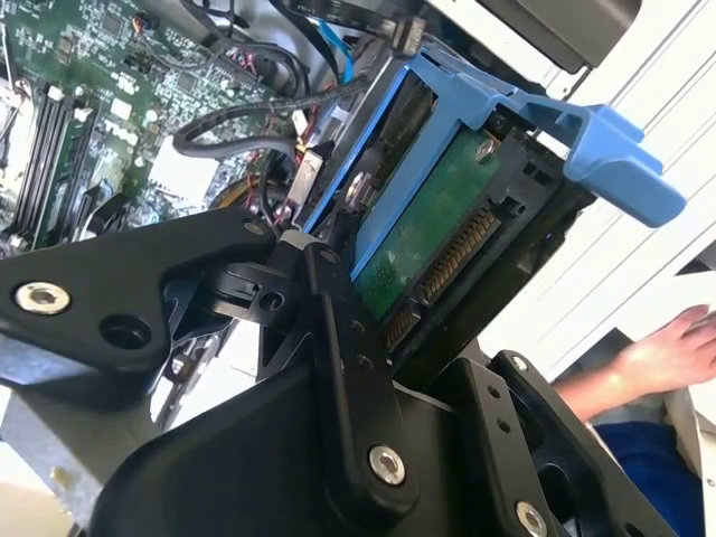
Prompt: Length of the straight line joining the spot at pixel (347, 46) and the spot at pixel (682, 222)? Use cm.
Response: 35.3

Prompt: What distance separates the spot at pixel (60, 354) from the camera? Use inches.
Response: 2.4

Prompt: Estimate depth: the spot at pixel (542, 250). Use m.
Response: 0.094

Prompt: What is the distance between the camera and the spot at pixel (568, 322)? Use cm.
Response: 46.3

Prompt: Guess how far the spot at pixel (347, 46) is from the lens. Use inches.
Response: 9.2

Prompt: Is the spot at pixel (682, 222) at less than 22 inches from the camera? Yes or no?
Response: yes

